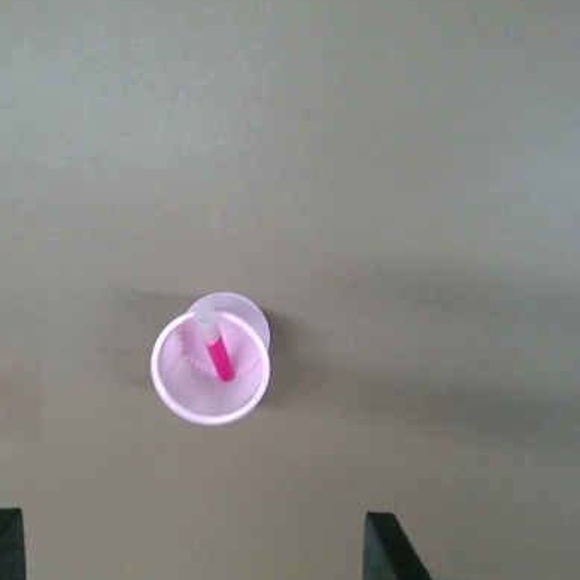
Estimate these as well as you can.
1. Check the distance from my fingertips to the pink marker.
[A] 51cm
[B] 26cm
B
